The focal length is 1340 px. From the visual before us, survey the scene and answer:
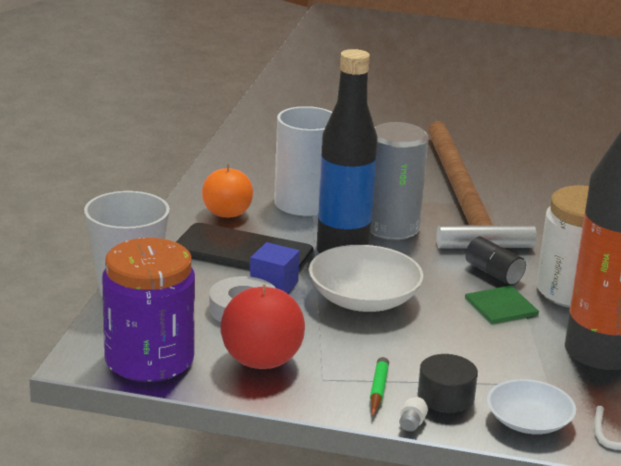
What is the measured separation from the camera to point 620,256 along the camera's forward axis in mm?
1256

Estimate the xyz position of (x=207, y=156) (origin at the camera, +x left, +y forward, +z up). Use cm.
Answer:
(13.2, 172.4, 9.8)

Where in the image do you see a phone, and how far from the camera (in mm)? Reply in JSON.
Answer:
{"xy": [233, 245], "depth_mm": 1492}

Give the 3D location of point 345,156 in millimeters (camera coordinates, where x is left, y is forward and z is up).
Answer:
(-37, 1429, 81)

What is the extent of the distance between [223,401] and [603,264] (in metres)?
0.381

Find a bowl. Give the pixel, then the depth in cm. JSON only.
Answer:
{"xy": [365, 276], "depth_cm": 144.5}

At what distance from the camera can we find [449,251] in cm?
152.0

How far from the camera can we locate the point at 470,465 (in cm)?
119.2

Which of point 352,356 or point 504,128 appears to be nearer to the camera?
point 352,356

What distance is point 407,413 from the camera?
1.197 metres

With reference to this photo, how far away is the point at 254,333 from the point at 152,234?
0.174 metres

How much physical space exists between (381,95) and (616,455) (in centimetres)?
87.2

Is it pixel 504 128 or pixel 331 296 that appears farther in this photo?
pixel 504 128

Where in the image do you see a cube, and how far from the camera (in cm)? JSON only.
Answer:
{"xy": [276, 265], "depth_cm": 139.5}

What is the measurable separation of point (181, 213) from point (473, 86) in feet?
1.997

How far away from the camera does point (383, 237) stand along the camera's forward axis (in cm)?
153.4

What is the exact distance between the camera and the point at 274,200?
63.24 inches

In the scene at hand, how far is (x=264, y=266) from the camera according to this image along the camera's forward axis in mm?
1402

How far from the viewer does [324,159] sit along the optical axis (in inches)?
56.98
